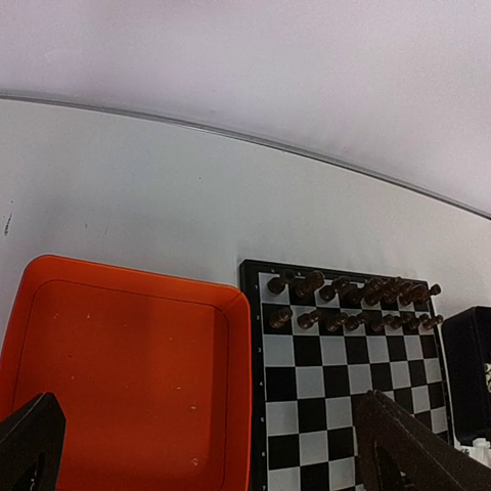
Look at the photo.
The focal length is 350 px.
Q: Is the target, the board at (x=313, y=373), left or right of where the fingers are?
A: right
Q: What's the remaining forward stroke to the board at (x=313, y=373)? Answer in cm. Leave out the unit.
A: 16.5
Q: need to line the fingers up with the orange tray at (x=142, y=353), which way, left or right?
A: left
Q: How far ahead of the fingertips, along the approach axis, is the orange tray at (x=142, y=353)? Answer in cm. Leave out the unit.
A: 15.9
